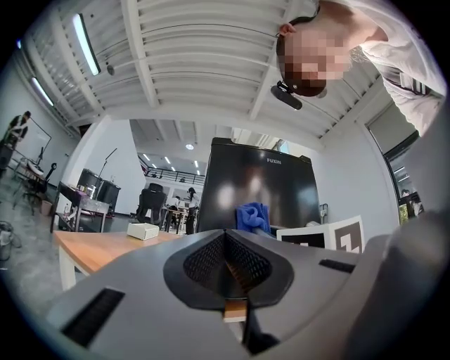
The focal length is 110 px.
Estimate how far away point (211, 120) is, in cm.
183.2
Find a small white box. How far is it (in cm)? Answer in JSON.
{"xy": [142, 230], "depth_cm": 56.4}
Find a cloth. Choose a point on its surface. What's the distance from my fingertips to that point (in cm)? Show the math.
Where the fingertips would meet: pixel (230, 227), depth: about 11.0 cm
Cloth: pixel (254, 217), depth: about 21.7 cm
Forward = object depth - fingertip depth = 21.7 - 11.0 = 10.7 cm
Right of the fingertips: about 5.8 cm
Down from the fingertips: about 3.2 cm
Distance = sqrt(forward^2 + right^2 + down^2) = sqrt(10.7^2 + 5.8^2 + 3.2^2) = 12.6 cm
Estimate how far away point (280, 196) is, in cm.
29.0
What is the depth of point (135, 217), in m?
3.659
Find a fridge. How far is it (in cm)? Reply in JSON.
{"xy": [256, 189], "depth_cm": 29.1}
